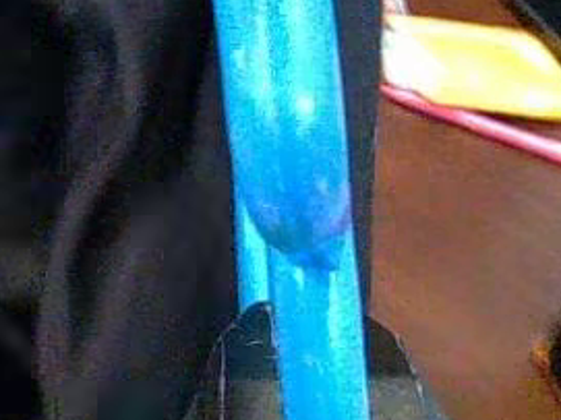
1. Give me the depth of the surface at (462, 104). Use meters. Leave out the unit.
0.584
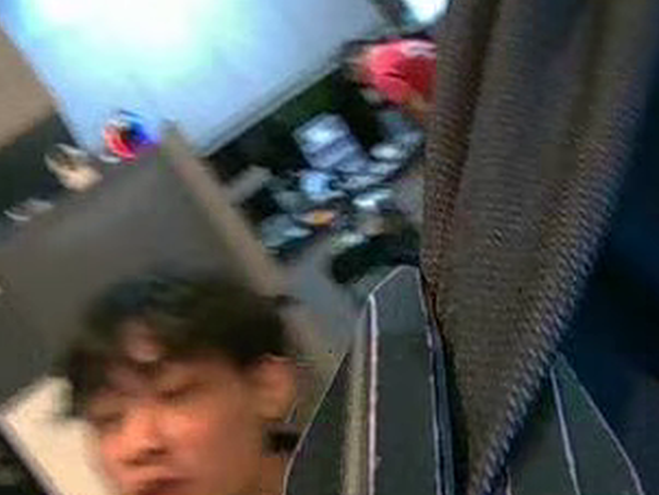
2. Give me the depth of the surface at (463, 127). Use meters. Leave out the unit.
0.098
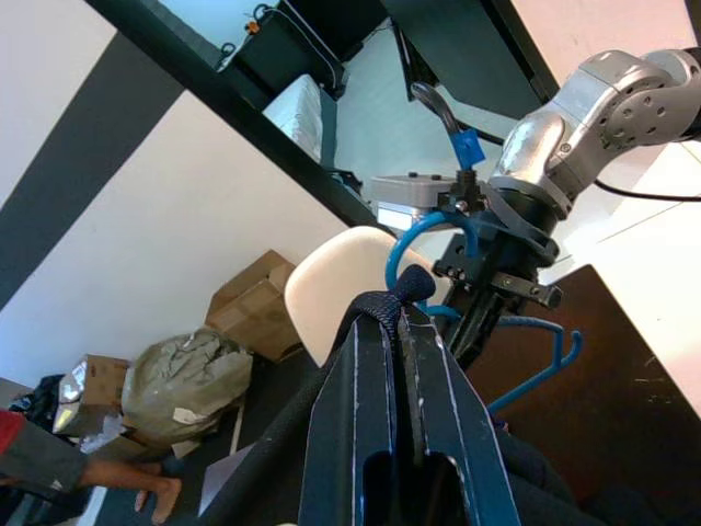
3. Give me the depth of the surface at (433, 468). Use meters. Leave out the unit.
0.063
